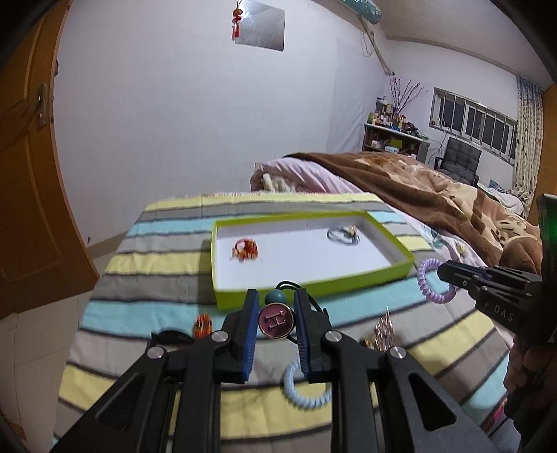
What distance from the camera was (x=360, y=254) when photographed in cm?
31.9

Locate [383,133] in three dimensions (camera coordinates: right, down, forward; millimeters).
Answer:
(1289, -1256, 2094)

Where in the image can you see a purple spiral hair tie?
(435, 281)

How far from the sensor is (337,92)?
5.182 ft

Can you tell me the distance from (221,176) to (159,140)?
1.593ft

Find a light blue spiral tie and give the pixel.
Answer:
(303,390)

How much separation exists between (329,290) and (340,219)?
17.3 centimetres

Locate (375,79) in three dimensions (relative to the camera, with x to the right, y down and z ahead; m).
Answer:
(1.178, -1.877, 1.788)

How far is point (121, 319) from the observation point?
191 mm

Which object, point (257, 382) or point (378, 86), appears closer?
point (257, 382)

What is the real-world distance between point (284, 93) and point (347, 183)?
1.101 m

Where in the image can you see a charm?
[343,234]

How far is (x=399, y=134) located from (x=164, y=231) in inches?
98.90

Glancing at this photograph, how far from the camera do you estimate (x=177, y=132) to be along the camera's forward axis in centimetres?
101.7

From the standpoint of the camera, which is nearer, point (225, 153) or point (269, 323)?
point (269, 323)

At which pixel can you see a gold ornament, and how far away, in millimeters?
(381,331), 204 millimeters

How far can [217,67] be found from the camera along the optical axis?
0.926 meters

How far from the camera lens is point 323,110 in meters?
1.595

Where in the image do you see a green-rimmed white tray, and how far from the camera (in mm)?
(313,289), 233 mm

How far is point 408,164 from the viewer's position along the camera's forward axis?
1191mm

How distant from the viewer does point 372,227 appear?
363 mm

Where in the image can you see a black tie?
(170, 336)

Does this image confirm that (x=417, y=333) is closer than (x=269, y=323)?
No
